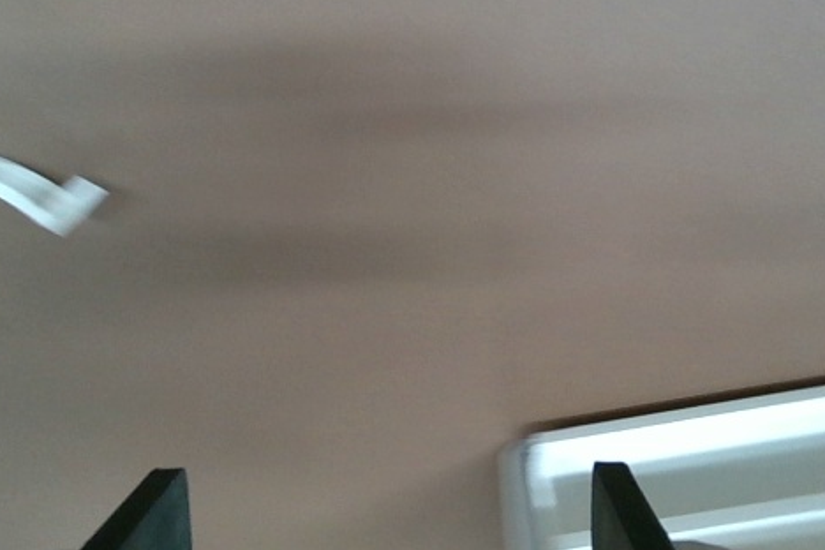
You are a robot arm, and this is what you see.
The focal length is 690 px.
Prompt: What distance is the white drawer fronts at <748, 469> from the robot's fingertips?
a. 191 mm
b. 569 mm
c. 330 mm
d. 111 mm
Response: c.

